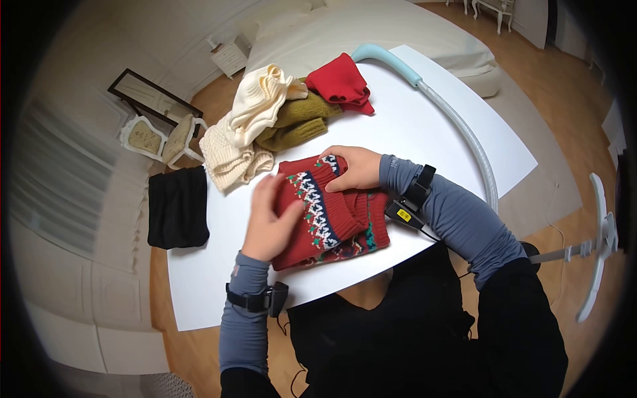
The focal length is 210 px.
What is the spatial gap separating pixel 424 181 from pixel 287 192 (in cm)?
24.9

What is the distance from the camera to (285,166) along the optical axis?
0.46 m

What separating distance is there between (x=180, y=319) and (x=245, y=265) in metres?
0.52

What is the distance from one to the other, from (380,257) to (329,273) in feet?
0.35

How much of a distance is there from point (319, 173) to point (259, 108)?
0.717ft

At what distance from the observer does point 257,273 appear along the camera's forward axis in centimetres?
30.6

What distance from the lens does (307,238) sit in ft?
1.16

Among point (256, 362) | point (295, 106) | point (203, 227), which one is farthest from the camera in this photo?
point (203, 227)

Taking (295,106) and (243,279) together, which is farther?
(295,106)

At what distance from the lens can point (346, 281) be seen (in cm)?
36.9

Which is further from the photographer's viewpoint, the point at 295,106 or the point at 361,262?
the point at 295,106

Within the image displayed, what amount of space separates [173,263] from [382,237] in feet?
2.44

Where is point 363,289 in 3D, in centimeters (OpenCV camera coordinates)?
(22.7, 47.1, 101.3)

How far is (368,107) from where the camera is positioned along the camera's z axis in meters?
0.47

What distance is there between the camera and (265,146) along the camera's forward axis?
52.1 centimetres

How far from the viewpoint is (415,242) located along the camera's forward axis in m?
0.34

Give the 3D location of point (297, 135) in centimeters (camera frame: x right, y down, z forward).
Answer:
(-6.1, -17.1, 50.6)

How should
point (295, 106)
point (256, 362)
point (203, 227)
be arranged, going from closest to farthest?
point (256, 362), point (295, 106), point (203, 227)

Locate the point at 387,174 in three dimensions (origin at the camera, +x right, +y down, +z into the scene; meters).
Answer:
(0.107, -0.045, 0.317)

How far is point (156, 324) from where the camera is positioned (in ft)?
5.54

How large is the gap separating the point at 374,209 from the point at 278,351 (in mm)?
1212

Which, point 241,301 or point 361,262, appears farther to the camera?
point 361,262

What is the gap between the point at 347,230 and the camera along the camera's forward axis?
316 mm
